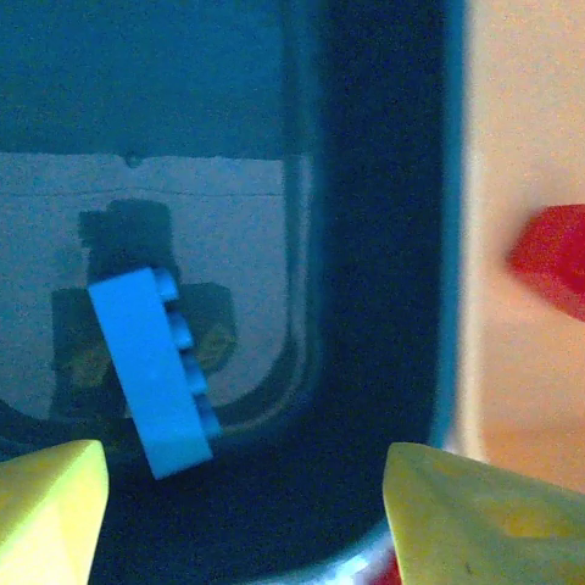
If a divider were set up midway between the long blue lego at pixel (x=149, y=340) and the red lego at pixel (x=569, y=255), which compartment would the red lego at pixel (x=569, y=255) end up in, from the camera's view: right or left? right
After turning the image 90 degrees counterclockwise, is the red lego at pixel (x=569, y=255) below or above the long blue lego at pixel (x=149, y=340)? above
